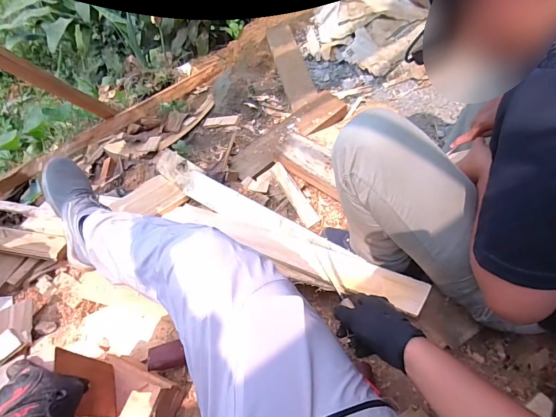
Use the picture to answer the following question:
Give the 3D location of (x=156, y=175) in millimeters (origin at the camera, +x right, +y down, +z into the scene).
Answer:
(-435, -120, 1229)

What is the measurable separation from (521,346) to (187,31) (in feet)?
7.769

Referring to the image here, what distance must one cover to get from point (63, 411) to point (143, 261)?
0.248 metres

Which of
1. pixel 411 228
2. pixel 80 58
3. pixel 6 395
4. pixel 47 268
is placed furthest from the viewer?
pixel 80 58

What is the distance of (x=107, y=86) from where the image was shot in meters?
2.109

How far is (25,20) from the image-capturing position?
7.112ft

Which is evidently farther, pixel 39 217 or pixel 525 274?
pixel 39 217

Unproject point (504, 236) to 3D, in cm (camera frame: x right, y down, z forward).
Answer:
(28.1, 3.4, 42.3)

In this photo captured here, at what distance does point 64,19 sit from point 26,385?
8.380 ft

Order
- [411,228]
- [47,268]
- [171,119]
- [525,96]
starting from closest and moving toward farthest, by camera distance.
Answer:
[525,96]
[411,228]
[47,268]
[171,119]

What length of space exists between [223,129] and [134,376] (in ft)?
3.396

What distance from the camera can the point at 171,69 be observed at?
1857 mm

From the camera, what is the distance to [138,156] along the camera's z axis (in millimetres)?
1361

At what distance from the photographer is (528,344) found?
75.6 cm

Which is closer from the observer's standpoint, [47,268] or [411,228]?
[411,228]

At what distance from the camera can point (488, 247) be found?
1.444 feet

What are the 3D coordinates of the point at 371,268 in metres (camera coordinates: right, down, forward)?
(0.205, 0.131, 0.749)

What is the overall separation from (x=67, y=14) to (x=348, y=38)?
1.927m

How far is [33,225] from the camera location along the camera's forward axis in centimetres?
110.3

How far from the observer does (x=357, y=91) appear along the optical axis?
142.6cm

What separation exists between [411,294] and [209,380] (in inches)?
16.40

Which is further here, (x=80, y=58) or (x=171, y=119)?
(x=80, y=58)

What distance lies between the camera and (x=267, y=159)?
1181 mm
